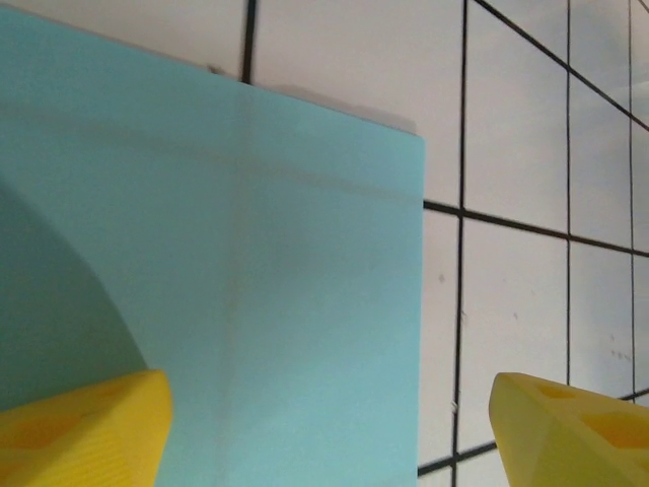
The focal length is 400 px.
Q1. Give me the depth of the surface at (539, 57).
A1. 213 millimetres

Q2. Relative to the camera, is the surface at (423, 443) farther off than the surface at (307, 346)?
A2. Yes

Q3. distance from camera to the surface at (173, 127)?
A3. 100 millimetres

